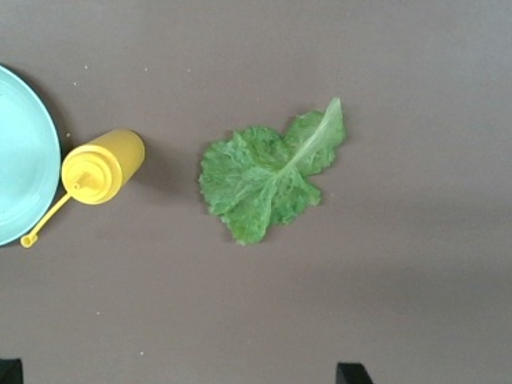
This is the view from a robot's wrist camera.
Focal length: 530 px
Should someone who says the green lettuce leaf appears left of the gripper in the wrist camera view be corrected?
Yes
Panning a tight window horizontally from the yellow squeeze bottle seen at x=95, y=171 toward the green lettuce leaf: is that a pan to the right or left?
Right
